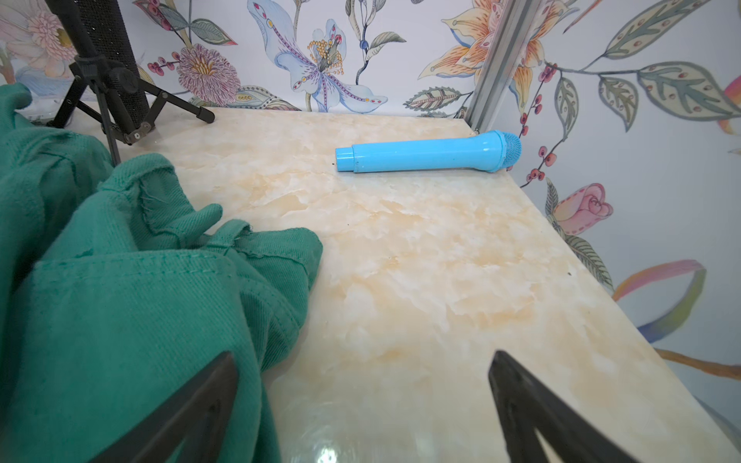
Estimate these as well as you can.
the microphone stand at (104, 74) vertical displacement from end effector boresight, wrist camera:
95 mm up
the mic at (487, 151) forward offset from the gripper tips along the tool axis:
258 mm
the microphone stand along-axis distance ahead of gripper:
215 mm
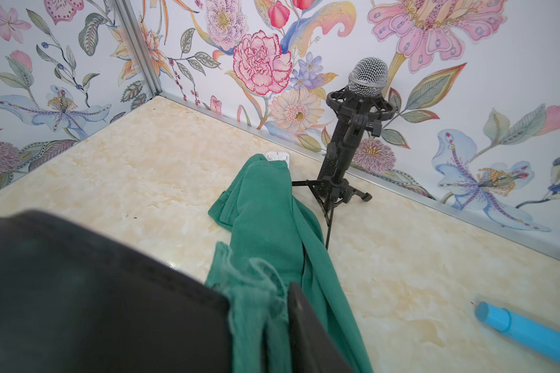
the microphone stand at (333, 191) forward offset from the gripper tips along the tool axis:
229 mm
